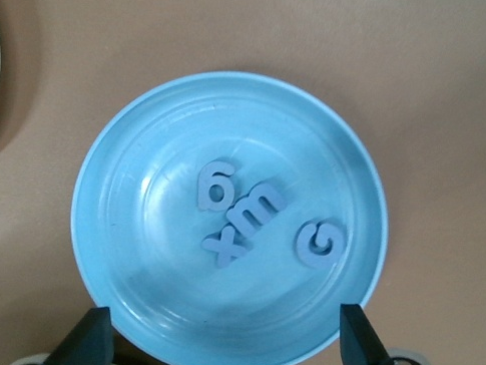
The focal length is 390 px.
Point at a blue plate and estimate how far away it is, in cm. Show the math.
Position in the image: (225, 264)
Edges: (120, 332), (337, 115)
Size in the image = sqrt((337 - 120)**2 + (332 - 115)**2) = 307 px
Real size ~ 19.6 cm
Depth = focal length * real size / size in the image = 390 * 19.6 / 307 = 24.9 cm
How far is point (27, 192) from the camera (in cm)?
27.2
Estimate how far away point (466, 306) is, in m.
0.273
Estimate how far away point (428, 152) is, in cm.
25.6
